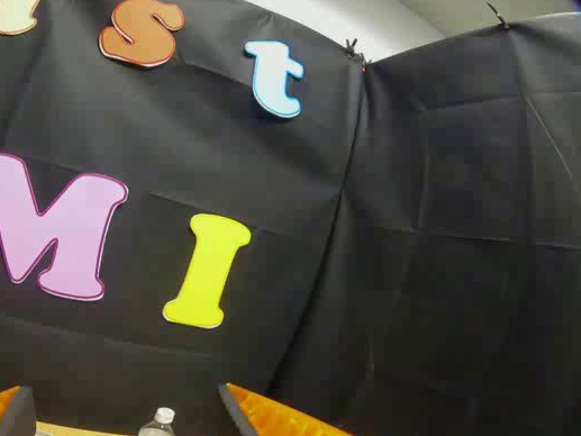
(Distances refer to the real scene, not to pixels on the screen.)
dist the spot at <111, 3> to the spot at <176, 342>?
39.1 inches
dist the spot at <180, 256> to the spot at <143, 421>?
19.3 inches
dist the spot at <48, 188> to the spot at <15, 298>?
11.1 inches
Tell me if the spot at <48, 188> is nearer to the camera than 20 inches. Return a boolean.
false
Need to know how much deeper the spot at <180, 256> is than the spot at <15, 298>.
9.1 inches
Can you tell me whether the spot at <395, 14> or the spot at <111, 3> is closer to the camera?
the spot at <111, 3>
